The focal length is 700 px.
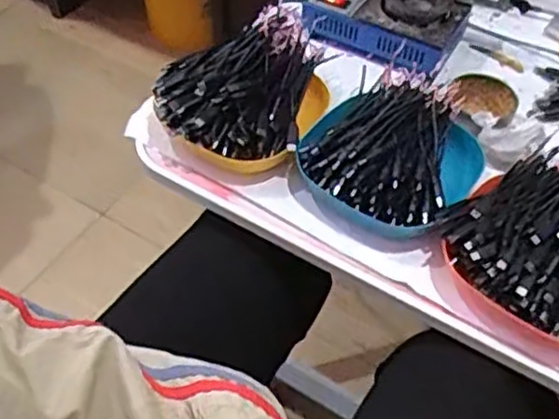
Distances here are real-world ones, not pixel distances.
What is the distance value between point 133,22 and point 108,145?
340 millimetres

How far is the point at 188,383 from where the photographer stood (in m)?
0.389

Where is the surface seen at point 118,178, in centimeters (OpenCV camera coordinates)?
(-28.9, -5.7, 125.8)

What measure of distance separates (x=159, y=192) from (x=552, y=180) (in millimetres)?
803

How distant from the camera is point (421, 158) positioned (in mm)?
553

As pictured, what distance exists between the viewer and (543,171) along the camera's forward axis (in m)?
0.565

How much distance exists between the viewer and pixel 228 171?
58.5 centimetres

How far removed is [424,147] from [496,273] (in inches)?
4.77

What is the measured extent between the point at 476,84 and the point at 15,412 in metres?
0.519

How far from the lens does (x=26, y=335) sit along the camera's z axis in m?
0.371

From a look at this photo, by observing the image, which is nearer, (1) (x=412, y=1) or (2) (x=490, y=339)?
(2) (x=490, y=339)

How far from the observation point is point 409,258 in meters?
0.551

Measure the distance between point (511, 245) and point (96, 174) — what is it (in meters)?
0.920

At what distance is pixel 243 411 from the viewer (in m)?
0.356

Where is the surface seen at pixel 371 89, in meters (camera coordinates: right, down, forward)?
(0.084, -0.111, 0.638)

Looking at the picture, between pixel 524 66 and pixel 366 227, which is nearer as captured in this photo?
pixel 366 227

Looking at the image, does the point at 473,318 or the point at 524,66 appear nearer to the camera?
the point at 473,318

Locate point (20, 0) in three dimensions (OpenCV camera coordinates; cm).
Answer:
(-60.2, -48.7, 160.5)

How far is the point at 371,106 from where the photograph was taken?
597 mm

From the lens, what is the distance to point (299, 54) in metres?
0.631

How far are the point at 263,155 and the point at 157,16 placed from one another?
38.95 inches
